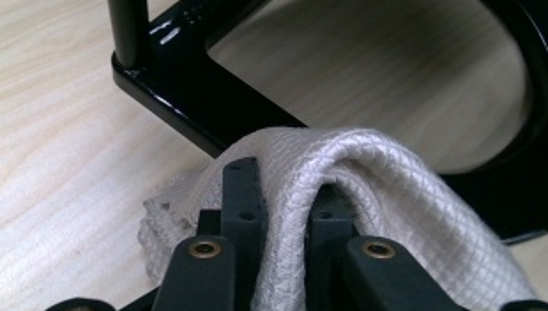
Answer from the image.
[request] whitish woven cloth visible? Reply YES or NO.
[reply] YES
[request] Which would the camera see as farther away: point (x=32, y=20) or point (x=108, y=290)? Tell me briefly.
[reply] Point (x=32, y=20) is further.
